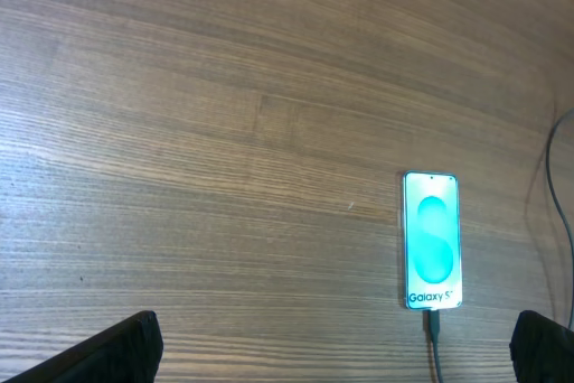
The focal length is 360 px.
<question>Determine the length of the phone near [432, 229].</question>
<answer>roughly 145 mm</answer>
